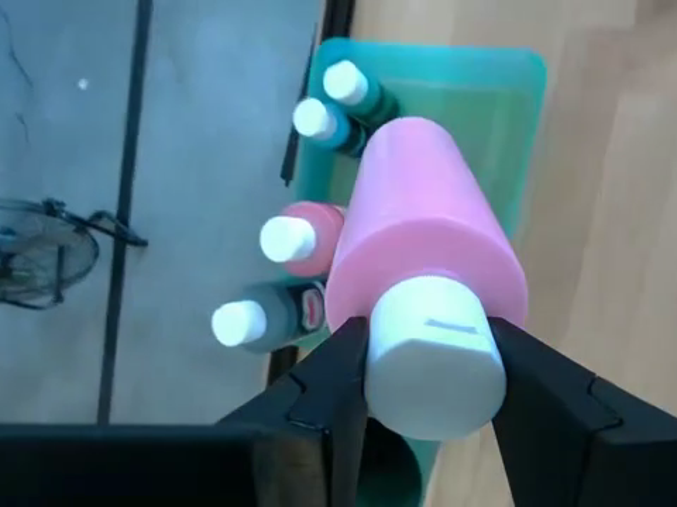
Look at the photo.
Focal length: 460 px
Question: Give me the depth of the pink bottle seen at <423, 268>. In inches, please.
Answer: 4.1 inches.

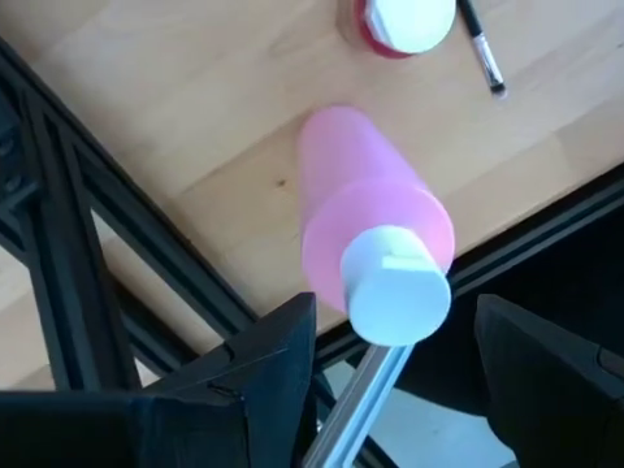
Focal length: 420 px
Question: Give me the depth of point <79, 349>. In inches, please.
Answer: 6.6 inches.

